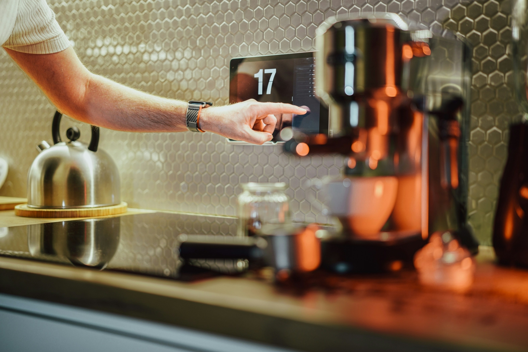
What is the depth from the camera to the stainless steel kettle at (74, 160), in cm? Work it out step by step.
Edges: (56, 111), (56, 208)
Actual size parallel to the image plane: about 30.7 cm
Size in the image = 208 - 111 = 97 px
Focal length: about 430 px
Depth = focal length * actual size / size in the image = 430 * 30.7 / 97 = 136.1 cm
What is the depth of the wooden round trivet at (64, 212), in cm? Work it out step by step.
Edges: (14, 211), (127, 208)
Actual size parallel to the image plane: about 34.6 cm
Size in the image = sqrt((127 - 14)^2 + (211 - 208)^2) = 113 px
Depth = focal length * actual size / size in the image = 430 * 34.6 / 113 = 131.7 cm
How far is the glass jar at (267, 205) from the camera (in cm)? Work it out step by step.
Edges: (252, 182), (252, 235)
Actual size parallel to the image plane: about 11.3 cm
Size in the image = 235 - 182 = 53 px
Depth = focal length * actual size / size in the image = 430 * 11.3 / 53 = 91.7 cm
